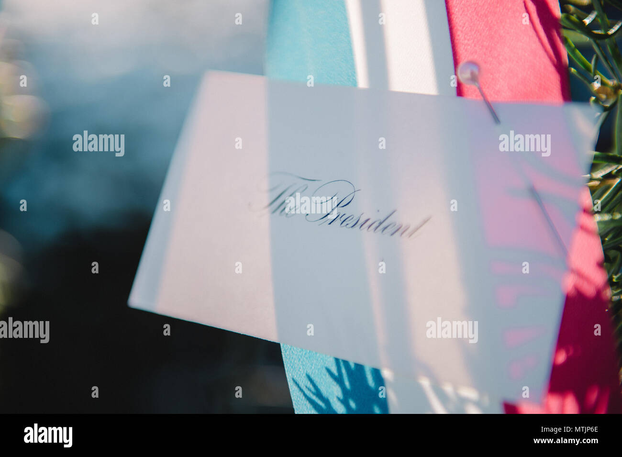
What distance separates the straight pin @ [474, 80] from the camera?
approx. 8.6 centimeters
